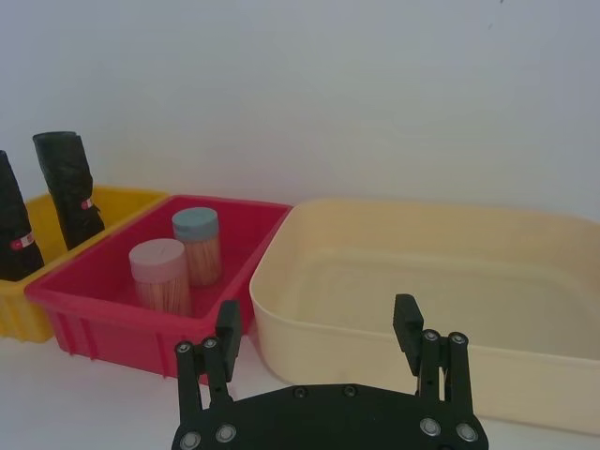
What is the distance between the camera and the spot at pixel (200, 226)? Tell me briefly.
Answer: It's about 15.5 inches away.
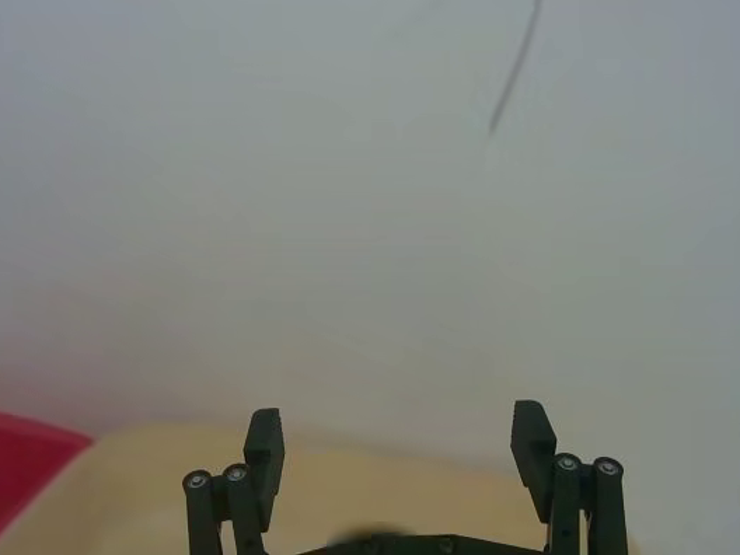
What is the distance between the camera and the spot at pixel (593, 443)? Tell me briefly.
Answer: It's about 16.0 inches away.
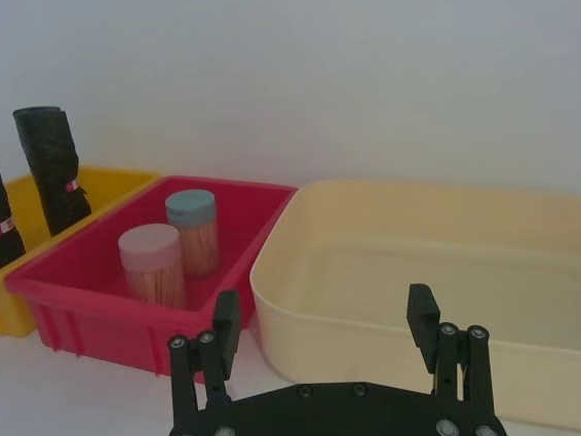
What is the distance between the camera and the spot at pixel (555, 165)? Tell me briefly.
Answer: It's about 17.9 inches away.
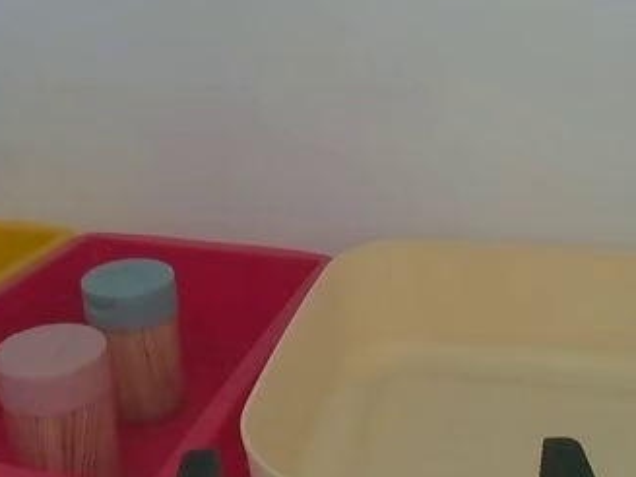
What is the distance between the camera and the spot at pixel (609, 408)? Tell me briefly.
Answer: It's about 17.0 inches away.
